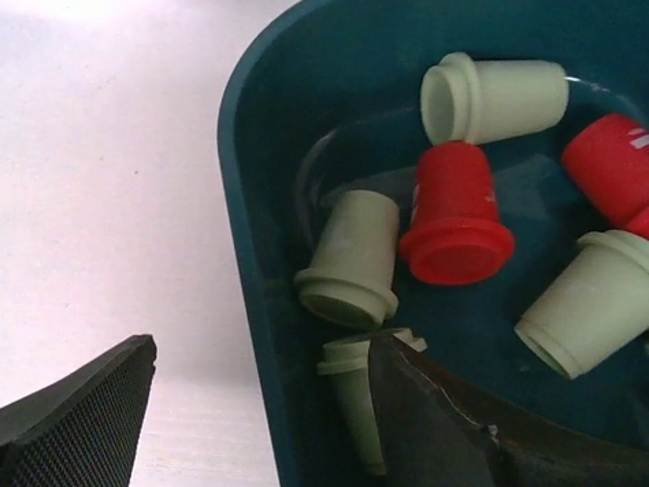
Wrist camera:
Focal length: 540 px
Question: To move the red pod at column 456, row 244 toward the middle of the image, do I slide it right or left?
Answer: left

Question: After a top-bottom mirror of this image, would the red pod at column 456, row 244 sit in the left or right half?
Answer: right

